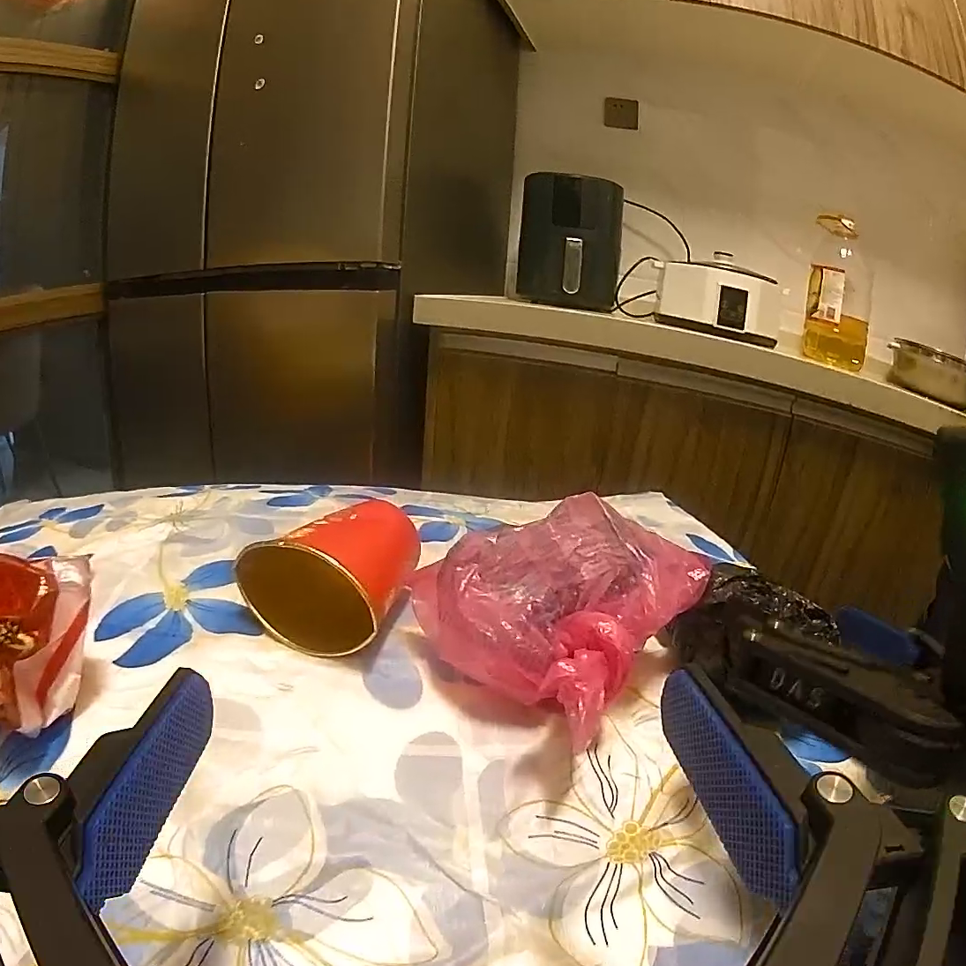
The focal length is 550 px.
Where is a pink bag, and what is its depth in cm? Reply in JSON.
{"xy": [539, 610], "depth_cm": 22.1}
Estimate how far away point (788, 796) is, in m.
0.064
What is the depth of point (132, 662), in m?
0.235
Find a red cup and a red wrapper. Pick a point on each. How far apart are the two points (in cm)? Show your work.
Red cup: at (324, 587), depth ~ 25.7 cm
Red wrapper: at (10, 626), depth ~ 16.0 cm
Gap in the image plane ~ 11.0 cm
Depth gap = 25.7 - 16.0 = 9.7 cm
Total distance = sqrt(gap in the image plane**2 + depth gap**2) = sqrt(11.0**2 + 9.7**2) = 14.7 cm
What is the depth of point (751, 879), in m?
0.064
